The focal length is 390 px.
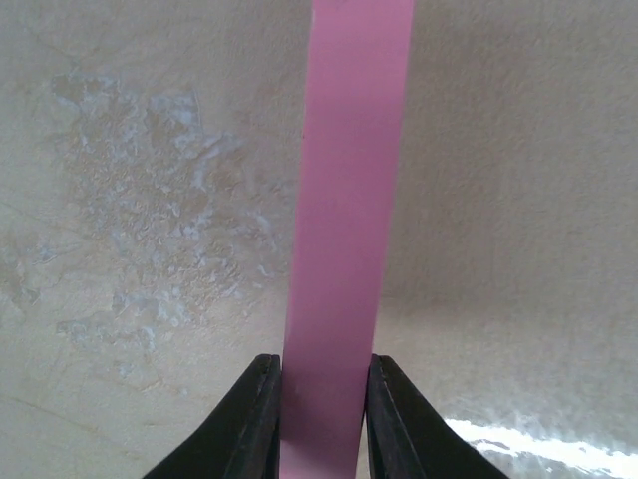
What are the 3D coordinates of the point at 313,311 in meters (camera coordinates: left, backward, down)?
(0.001, -0.085, 0.015)

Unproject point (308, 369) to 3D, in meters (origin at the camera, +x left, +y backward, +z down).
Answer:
(0.003, -0.086, 0.029)

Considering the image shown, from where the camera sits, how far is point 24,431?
7.54 inches

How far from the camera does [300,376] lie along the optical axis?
8.7cm

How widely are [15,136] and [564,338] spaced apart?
8.95 inches

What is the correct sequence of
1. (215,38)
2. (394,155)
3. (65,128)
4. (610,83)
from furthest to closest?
(65,128), (215,38), (610,83), (394,155)

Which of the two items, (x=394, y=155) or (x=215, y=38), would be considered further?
(x=215, y=38)

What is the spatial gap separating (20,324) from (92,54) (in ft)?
0.424

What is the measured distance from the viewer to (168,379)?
0.159 metres

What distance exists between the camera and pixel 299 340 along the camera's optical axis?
86mm

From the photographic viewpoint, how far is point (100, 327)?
0.550ft

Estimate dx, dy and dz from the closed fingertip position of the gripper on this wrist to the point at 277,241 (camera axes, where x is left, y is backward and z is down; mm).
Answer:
(16, -41, -33)

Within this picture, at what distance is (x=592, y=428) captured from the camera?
0.367 feet

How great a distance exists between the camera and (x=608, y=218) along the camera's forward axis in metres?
0.105

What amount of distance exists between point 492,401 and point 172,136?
0.469ft

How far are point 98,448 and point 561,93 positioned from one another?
0.744 feet

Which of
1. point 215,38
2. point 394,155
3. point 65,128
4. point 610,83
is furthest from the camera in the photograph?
point 65,128

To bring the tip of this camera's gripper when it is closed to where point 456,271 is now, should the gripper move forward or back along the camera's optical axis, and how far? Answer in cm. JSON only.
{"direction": "forward", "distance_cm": 2.4}

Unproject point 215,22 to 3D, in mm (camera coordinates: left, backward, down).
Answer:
(36, -135, -76)

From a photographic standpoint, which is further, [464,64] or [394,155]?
[464,64]

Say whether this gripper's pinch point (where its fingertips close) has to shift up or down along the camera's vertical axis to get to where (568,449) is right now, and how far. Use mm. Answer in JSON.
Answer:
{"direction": "down", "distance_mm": 28}

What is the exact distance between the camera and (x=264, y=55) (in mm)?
130

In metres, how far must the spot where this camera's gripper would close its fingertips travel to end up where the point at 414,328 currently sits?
0.042

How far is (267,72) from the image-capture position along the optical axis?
0.131 m

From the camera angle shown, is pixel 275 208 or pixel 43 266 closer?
pixel 275 208

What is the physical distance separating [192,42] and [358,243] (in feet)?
0.347

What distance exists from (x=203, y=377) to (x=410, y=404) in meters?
0.110
